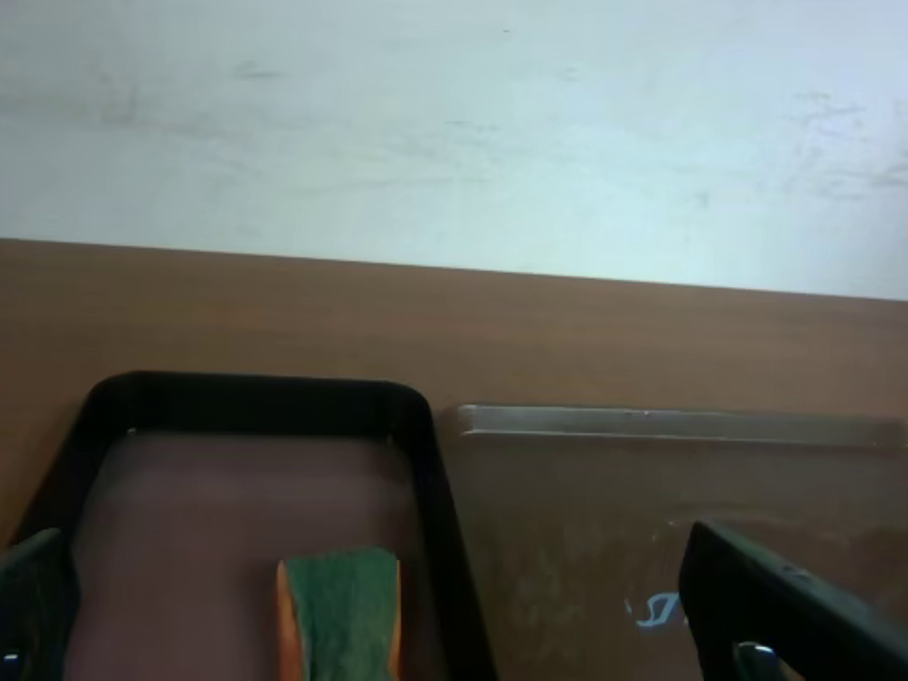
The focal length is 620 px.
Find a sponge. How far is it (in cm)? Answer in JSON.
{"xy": [337, 587], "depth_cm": 25.4}
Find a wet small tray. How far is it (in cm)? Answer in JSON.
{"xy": [585, 485], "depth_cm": 37.0}
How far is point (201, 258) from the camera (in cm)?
59.4
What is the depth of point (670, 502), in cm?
36.5
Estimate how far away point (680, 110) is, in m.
0.59
